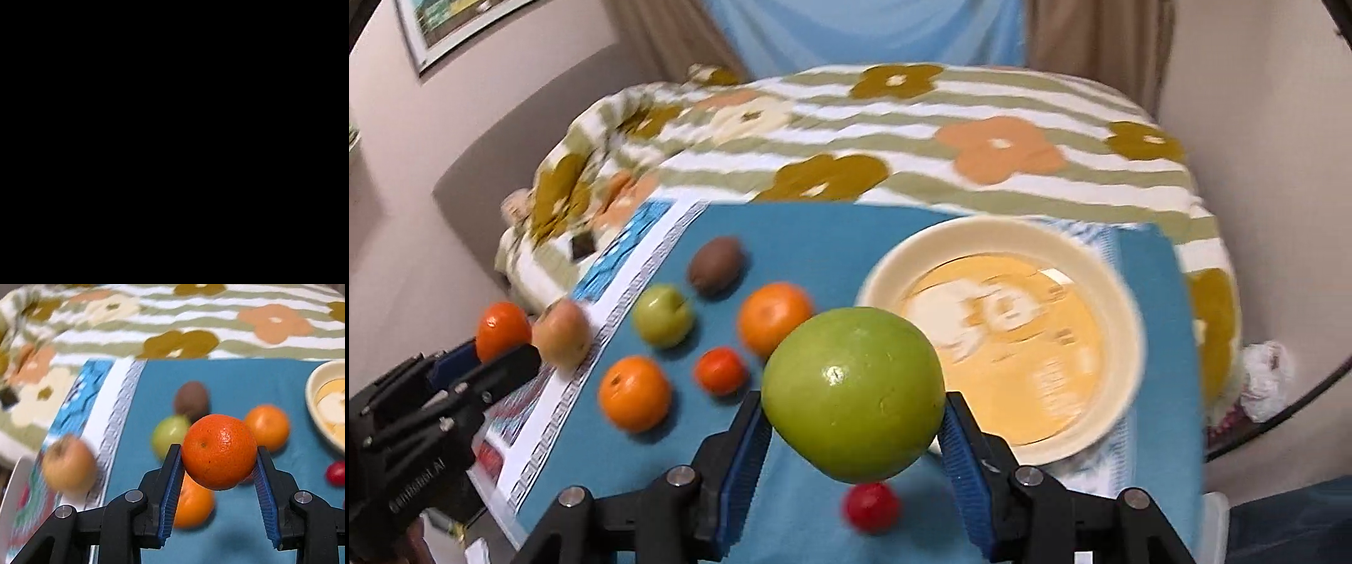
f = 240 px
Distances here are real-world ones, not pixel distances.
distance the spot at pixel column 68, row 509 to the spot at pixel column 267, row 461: 0.081 m
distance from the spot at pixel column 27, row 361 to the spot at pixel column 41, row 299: 0.533 m
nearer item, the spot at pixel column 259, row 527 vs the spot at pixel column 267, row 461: The spot at pixel column 267, row 461
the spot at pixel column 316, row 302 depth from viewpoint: 0.831 m
